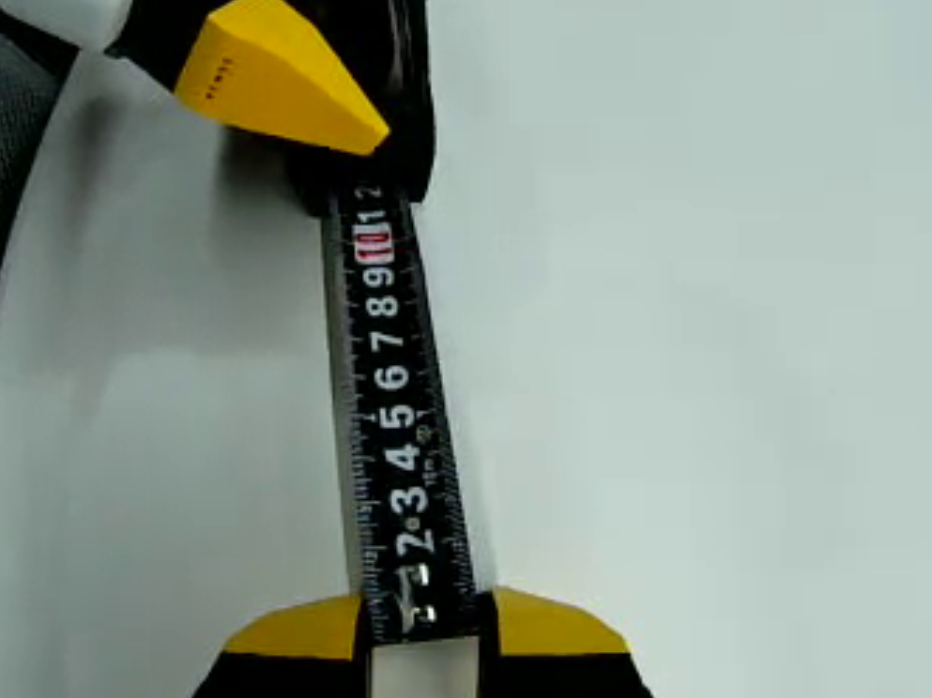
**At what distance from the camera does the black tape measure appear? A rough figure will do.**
0.11 metres

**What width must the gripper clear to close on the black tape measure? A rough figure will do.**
0.02 metres

